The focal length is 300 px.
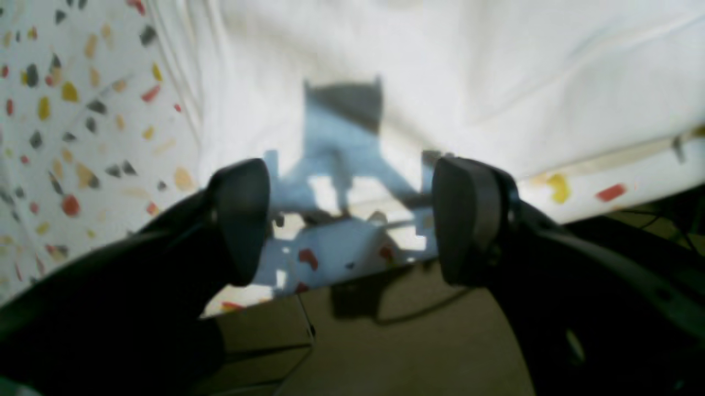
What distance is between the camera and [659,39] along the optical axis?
109mm

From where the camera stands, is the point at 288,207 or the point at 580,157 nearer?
the point at 580,157

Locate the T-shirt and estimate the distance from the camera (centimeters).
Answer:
(440, 72), 13.1 centimeters

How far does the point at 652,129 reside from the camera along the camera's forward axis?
11.6 centimetres

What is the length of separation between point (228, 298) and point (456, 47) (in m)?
0.180

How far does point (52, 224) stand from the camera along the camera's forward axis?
0.195 meters

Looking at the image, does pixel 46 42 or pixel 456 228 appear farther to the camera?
pixel 46 42

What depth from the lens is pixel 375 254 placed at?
153 millimetres

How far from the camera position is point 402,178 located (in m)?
0.143

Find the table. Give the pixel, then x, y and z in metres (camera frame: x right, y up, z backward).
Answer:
[72,137], at (-0.171, 0.038, -0.177)

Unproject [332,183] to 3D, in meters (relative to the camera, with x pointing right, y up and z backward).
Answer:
(-0.013, 0.009, -0.151)

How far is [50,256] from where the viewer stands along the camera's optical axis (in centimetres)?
20.1

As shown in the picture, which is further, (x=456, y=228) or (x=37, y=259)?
(x=37, y=259)

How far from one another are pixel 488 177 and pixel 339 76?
95mm

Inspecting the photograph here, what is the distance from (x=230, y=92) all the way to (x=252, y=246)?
98 mm

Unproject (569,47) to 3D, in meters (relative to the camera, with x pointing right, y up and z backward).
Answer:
(0.084, 0.062, -0.118)

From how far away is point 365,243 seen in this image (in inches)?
6.00

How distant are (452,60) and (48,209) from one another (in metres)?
0.261

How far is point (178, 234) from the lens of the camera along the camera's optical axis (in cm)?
6.7
